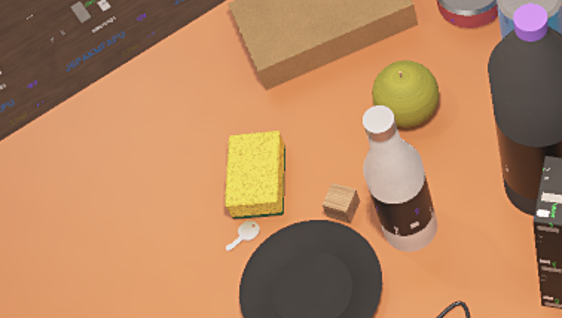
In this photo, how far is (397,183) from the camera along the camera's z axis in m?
1.19

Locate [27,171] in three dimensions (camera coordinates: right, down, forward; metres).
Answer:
(-0.299, 0.014, 1.474)

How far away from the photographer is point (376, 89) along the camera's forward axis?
135.2cm

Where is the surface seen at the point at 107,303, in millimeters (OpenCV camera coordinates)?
(-188, 158, 1363)

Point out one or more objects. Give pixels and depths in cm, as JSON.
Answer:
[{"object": "box", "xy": [323, 14], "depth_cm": 143.9}]

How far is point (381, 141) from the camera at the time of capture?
1136 mm

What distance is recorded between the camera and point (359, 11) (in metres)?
1.43

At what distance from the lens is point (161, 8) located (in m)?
2.73

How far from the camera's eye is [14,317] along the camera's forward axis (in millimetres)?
1382

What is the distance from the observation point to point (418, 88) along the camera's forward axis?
133.3 cm

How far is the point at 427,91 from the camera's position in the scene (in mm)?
1337
